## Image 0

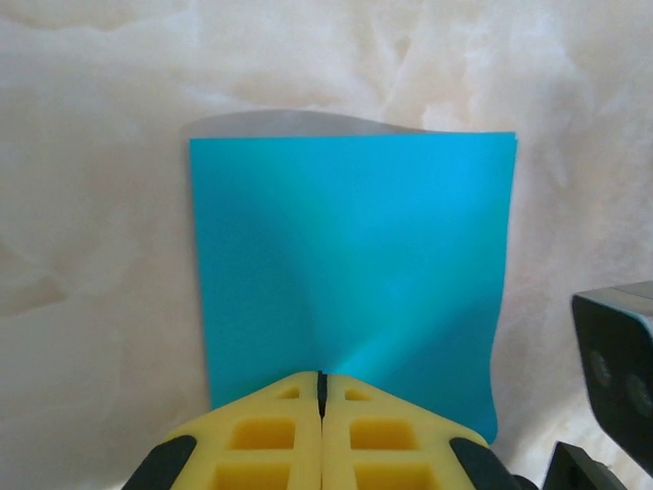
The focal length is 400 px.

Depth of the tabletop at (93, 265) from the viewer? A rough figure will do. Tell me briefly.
Maybe 71 millimetres.
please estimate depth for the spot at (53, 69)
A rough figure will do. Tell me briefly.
Somewhere near 62 millimetres.
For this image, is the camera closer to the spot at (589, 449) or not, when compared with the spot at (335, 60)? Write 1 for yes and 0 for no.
0
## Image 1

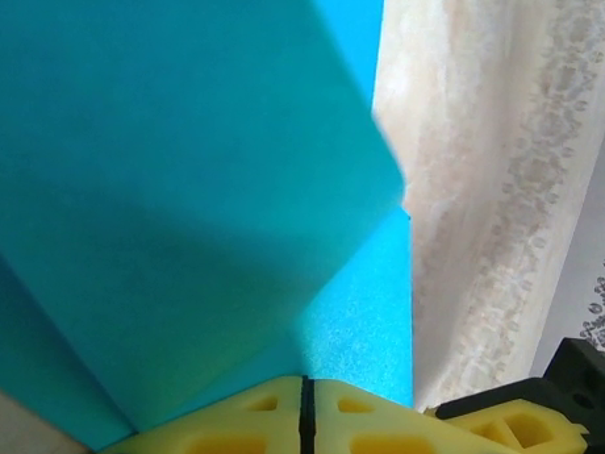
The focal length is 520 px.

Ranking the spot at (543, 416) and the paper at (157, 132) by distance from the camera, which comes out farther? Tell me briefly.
The spot at (543, 416), I'd say.
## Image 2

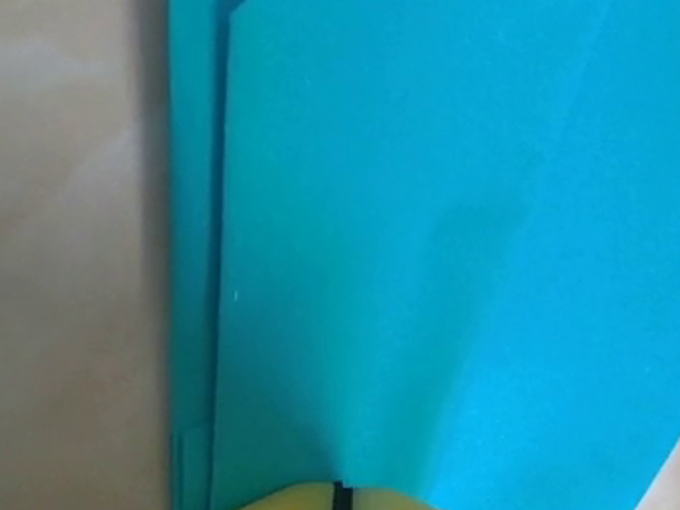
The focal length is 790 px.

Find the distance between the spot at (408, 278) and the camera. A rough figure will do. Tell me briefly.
About 92 millimetres from the camera.
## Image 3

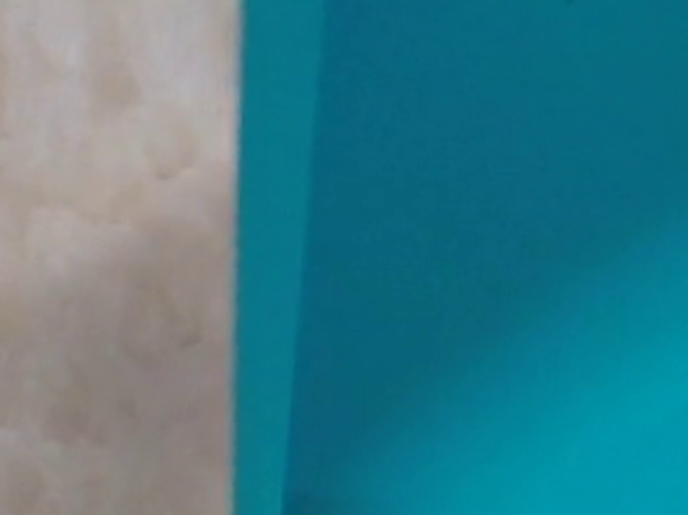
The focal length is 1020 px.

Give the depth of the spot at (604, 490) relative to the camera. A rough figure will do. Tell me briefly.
Approximately 181 millimetres.
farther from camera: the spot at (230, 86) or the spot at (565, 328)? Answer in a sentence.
That's the spot at (230, 86).
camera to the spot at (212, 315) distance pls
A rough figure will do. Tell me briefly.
Maybe 262 millimetres.
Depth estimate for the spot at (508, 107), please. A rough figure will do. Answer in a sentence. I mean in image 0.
I'd estimate 116 millimetres.
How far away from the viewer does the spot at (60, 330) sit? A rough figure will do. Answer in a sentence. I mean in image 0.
It's roughly 71 millimetres from the lens.
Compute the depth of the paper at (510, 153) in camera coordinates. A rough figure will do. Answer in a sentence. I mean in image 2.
The depth is 97 millimetres.
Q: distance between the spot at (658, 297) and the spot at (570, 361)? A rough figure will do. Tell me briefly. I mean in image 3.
Around 18 millimetres.
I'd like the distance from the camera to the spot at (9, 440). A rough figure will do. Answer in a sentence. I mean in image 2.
I'd say 73 millimetres.
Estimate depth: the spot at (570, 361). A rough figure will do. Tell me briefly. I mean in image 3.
Roughly 176 millimetres from the viewpoint.
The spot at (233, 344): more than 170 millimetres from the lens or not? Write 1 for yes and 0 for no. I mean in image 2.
0
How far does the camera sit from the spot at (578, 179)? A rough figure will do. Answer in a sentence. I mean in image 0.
The spot at (578, 179) sits about 143 millimetres away.
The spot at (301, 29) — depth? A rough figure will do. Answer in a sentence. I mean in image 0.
It's roughly 80 millimetres from the lens.
